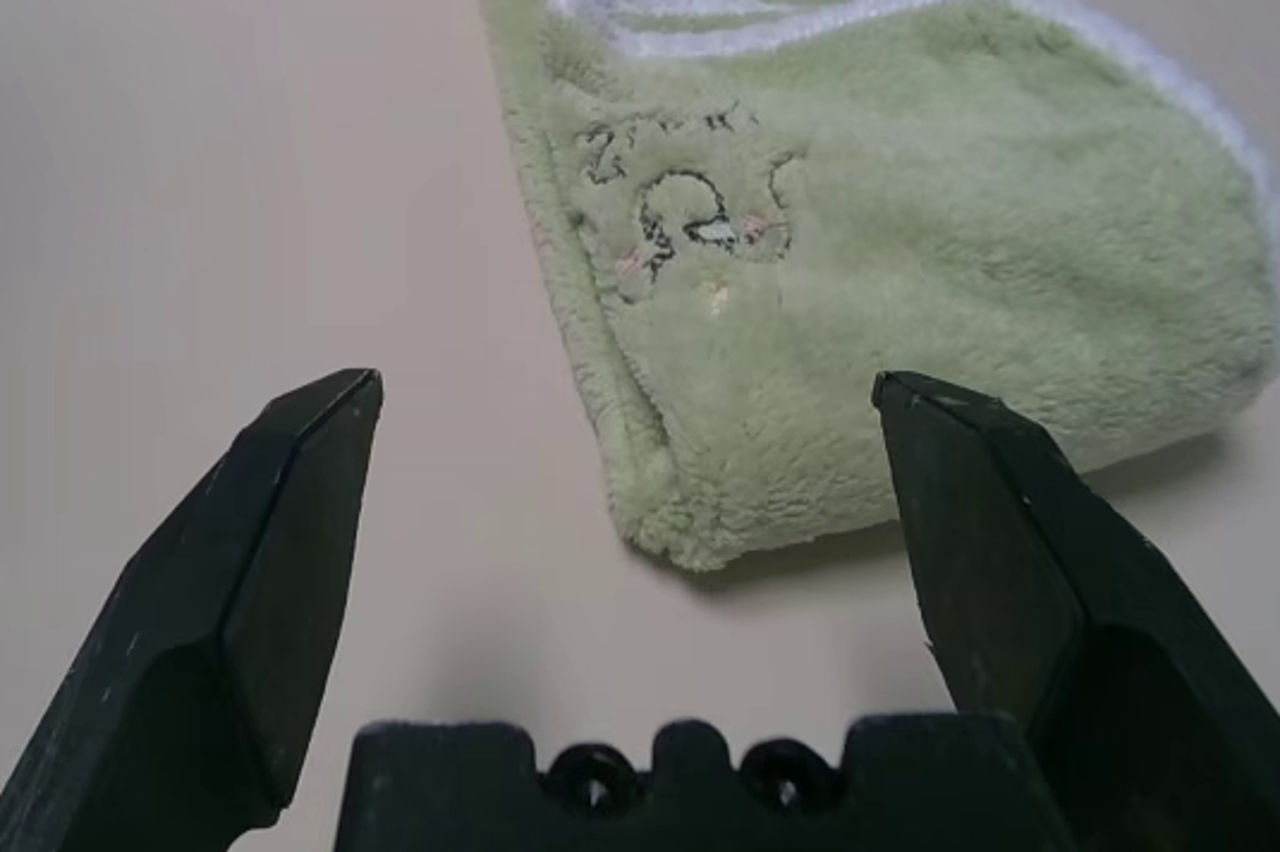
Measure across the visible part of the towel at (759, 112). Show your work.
Physical size ~ 14.3 cm
Edges: (520, 175), (1111, 21)
Size in pixels = sqrt((1111 - 520)**2 + (175 - 21)**2) = 611 px
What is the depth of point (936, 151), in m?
0.198
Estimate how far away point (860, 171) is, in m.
0.198
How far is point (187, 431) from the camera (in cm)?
20.2
